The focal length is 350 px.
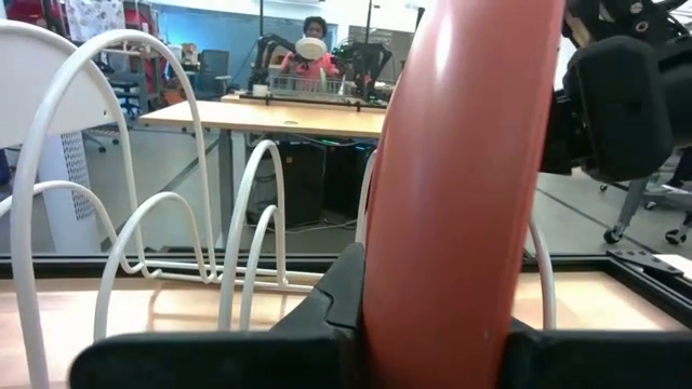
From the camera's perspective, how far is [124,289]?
1.174 ft

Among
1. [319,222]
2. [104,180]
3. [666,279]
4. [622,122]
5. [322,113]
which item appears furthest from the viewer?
[104,180]

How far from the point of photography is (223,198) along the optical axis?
6.667 ft

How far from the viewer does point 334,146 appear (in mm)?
2374

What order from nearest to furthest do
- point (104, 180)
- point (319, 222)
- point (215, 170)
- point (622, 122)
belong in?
point (622, 122) < point (319, 222) < point (104, 180) < point (215, 170)

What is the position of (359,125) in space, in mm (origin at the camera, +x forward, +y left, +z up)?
(1819, -54, 372)

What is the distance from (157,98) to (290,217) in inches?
145.37

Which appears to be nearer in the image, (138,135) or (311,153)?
(311,153)

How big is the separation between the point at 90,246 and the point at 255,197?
3.111 ft

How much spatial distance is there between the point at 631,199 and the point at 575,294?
273.9 cm

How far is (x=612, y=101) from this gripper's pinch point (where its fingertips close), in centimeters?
12.8

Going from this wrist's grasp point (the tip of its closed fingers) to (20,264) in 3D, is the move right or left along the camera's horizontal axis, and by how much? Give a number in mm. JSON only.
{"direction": "left", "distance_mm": 111}

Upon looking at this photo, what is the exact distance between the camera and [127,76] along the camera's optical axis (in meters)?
4.638

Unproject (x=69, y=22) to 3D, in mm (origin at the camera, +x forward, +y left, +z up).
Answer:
(4449, 3584, 2253)

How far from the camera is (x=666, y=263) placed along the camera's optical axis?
506 millimetres

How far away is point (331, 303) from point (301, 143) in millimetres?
2181

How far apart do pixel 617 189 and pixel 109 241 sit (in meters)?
4.684

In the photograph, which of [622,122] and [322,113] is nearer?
[622,122]

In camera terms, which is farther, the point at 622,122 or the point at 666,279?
the point at 666,279

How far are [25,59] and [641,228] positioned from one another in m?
3.651

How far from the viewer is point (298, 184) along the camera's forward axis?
7.486 ft

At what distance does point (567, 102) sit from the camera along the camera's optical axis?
0.200m

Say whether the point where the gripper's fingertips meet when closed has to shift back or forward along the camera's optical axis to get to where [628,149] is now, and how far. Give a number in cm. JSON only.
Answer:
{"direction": "forward", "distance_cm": 4.3}

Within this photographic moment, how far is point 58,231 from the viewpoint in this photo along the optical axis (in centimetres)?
152.2

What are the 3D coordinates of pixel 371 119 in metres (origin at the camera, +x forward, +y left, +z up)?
(2.044, -0.130, 0.456)

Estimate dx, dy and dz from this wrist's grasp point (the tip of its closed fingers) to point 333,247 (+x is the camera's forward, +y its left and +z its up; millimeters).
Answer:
(2081, 107, -295)

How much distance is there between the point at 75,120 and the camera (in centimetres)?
22.7
